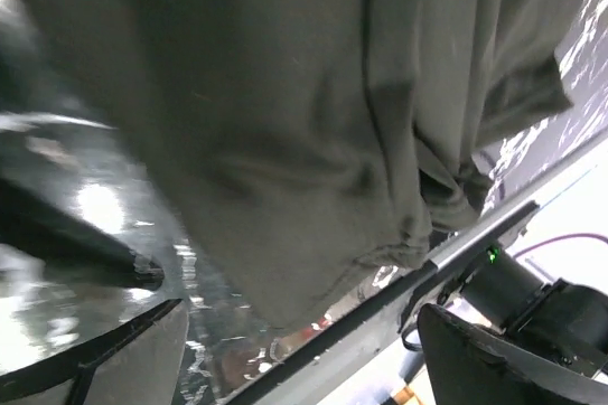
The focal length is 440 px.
What's the along-axis gap between the gripper tips and the black cloth located at (305, 118)? Report lengths in millimetres.

approximately 40 mm

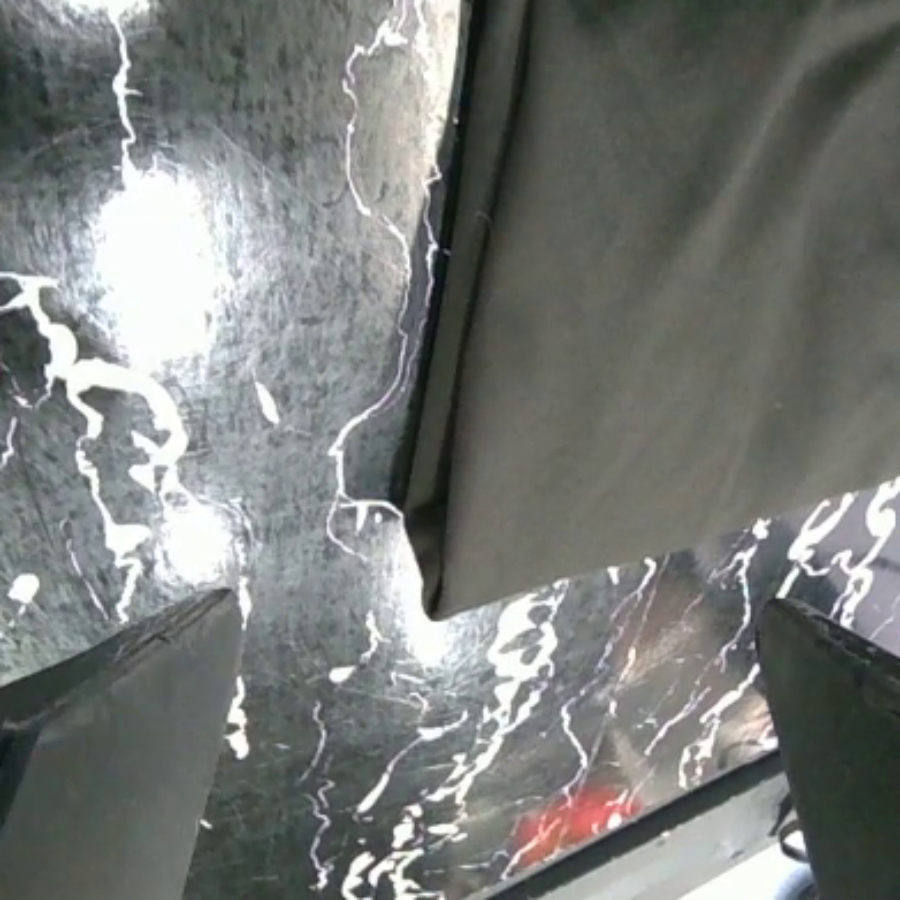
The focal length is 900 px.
What's the along-axis gap between the gripper tips and the dark t-shirt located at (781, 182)? Report lengths in millimetres.

approximately 96 mm

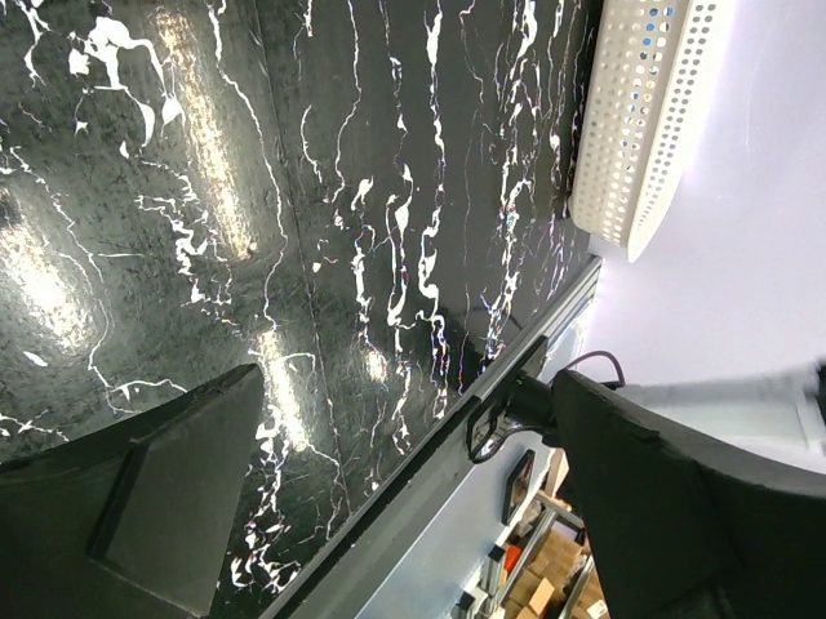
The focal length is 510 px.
What's the along-axis gap between the gripper tips and the basket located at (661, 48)? Report lengths in millimetres.

approximately 378 mm

